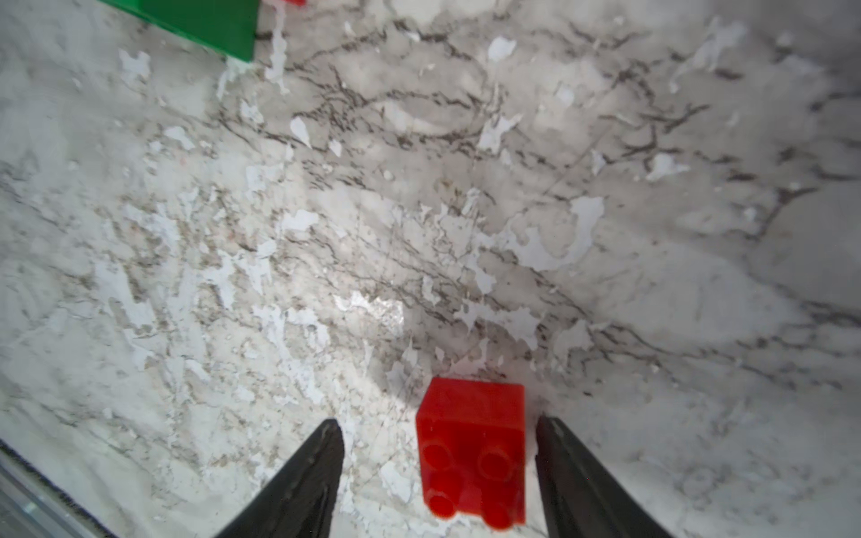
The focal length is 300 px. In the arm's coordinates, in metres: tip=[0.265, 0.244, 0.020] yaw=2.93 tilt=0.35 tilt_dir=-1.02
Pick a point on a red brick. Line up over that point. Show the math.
Red brick: at (471, 443)
Spot straight below the gripper: (434, 439)
Gap right in the picture: about 0.012 m
Gap up in the picture: about 0.008 m
Picture right, in the arm's axes = (cos(yaw), sin(yaw)) = (cos(2.93), sin(2.93)) = (-0.978, 0.210)
Picture up, in the arm's axes = (-sin(yaw), cos(yaw)) = (-0.210, -0.978)
Move = gap right * picture right + gap up * picture up = 0.012 * (-0.978, 0.210) + 0.008 * (-0.210, -0.978) = (-0.013, -0.005) m
Goal = tip + move = (0.265, 0.244) + (-0.013, -0.005) = (0.252, 0.239) m
Length of the move = sqrt((-0.013)^2 + (-0.005)^2) = 0.014 m
Lined up before moving (within 0.02 m)? 0.014 < 0.02, so yes
